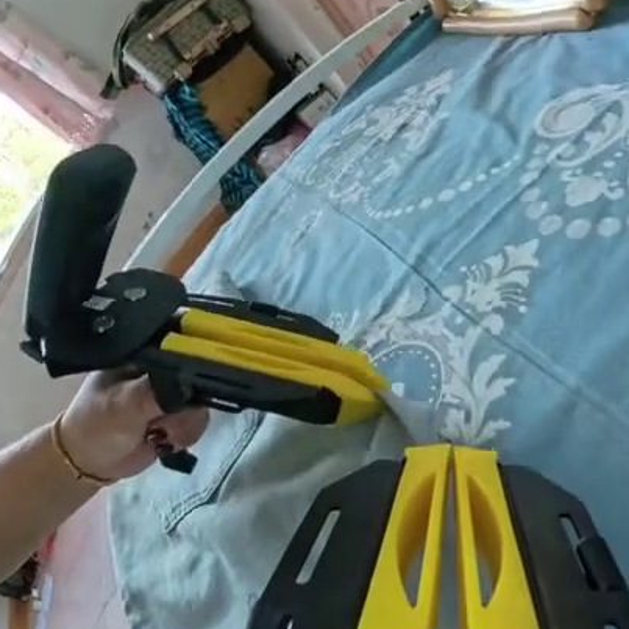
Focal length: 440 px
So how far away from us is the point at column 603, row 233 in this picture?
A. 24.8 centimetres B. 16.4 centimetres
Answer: A.
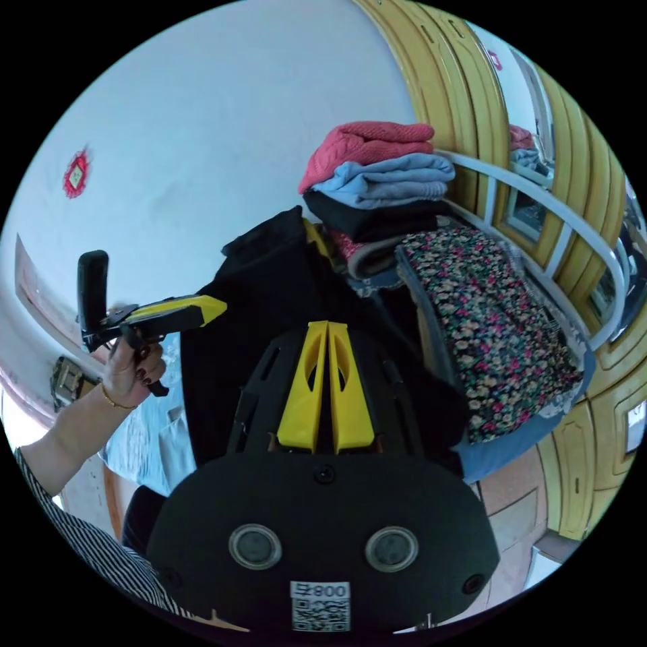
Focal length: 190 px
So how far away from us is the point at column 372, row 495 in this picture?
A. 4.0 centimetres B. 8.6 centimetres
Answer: A.
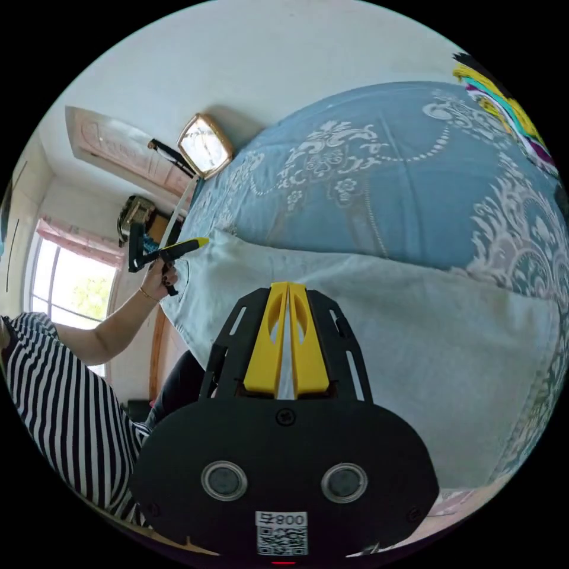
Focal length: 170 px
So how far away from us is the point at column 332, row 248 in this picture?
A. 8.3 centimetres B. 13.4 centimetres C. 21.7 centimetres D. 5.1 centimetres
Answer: C.
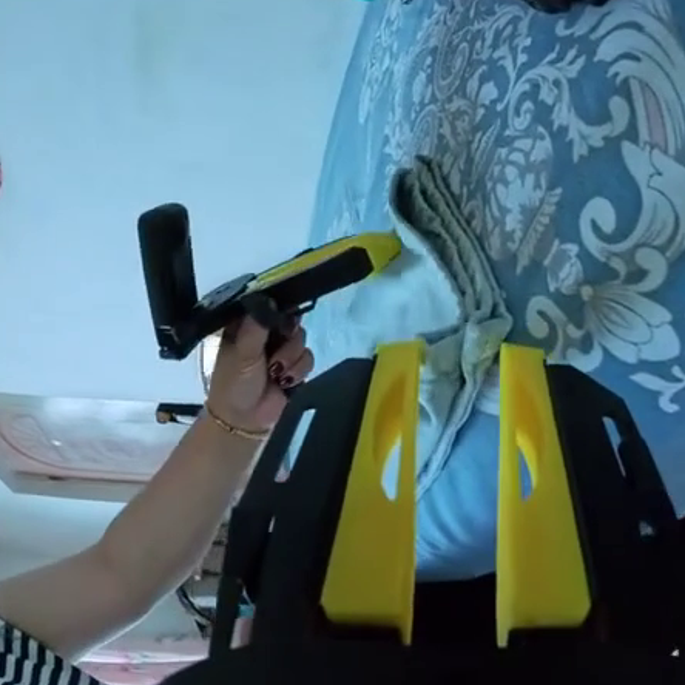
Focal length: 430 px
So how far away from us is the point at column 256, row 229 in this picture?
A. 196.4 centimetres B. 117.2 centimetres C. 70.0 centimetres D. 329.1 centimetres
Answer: B.
